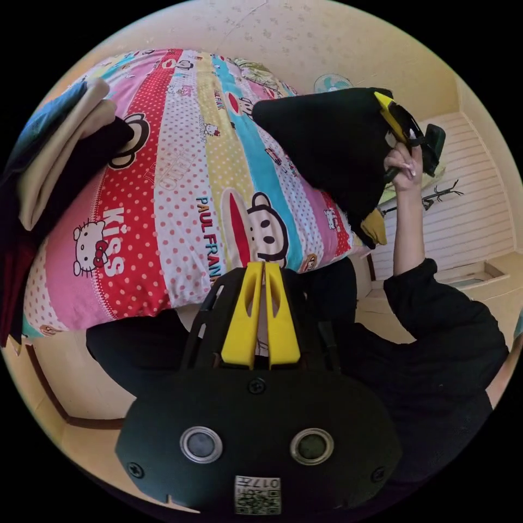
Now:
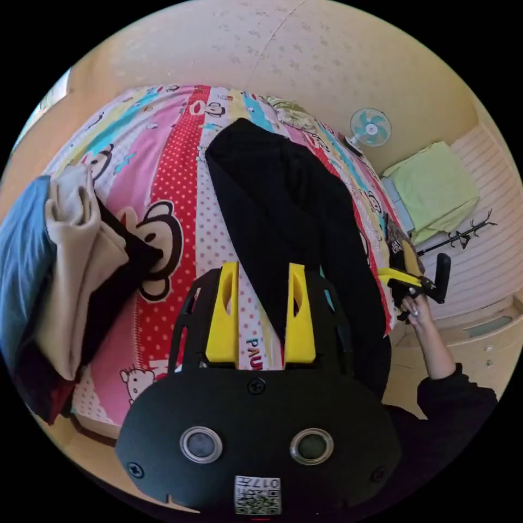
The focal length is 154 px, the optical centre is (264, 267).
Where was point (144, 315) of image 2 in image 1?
[109, 178]
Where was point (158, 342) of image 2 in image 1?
[115, 194]
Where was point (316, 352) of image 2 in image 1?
on the gripper
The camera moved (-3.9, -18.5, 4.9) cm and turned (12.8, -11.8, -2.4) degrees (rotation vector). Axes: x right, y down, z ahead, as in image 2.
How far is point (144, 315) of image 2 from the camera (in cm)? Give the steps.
Match in image 1: (109, 178)
Lens distortion: too large to triangulate
Depth ≈ 17.4 cm
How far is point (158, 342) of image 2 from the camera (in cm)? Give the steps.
Match in image 1: (115, 194)
Lens distortion: too large to triangulate
Depth ≈ 16.9 cm
